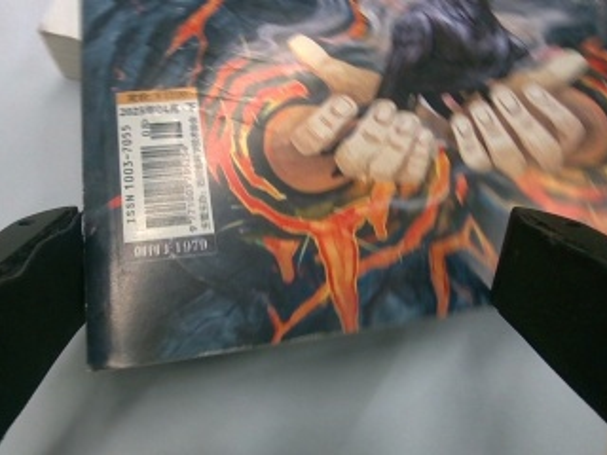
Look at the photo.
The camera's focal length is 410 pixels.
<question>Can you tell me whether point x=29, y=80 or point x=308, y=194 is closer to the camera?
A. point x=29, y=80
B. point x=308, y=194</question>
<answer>B</answer>
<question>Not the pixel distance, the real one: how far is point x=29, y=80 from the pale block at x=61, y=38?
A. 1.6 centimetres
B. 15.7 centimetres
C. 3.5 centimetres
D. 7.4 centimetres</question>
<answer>C</answer>
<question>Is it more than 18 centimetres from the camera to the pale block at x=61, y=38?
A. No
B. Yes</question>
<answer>A</answer>
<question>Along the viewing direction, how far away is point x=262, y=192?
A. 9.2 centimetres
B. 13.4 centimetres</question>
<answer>A</answer>
